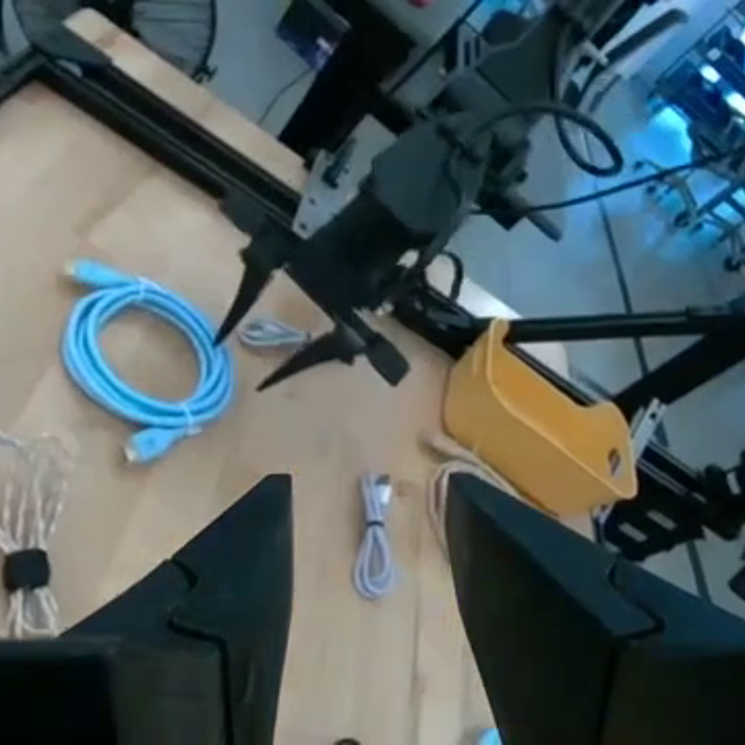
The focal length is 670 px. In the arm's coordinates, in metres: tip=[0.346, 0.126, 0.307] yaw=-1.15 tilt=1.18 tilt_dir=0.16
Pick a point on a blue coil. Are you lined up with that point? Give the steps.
Blue coil: pixel (145, 363)
Where the gripper would land, going straight down: below the image
Gap right in the image ≈ 0.028 m
Gap up in the image ≈ 0.301 m
Image right, in the arm's axes = (cos(yaw), sin(yaw)) = (cos(-1.15), sin(-1.15)) = (0.408, -0.913)
Image up, in the arm's axes = (-sin(yaw), cos(yaw)) = (0.913, 0.408)
Move = gap right × image right + gap up × image up = 0.028 × (0.408, -0.913) + 0.301 × (0.913, 0.408) = (0.286, 0.097) m
Target = tip + move = (0.346, 0.126) + (0.286, 0.097) = (0.632, 0.223) m
Length of the move = √(0.286² + 0.097²) = 0.302 m
Lined up (within 0.02 m)? 0.302 ≥ 0.02, so no
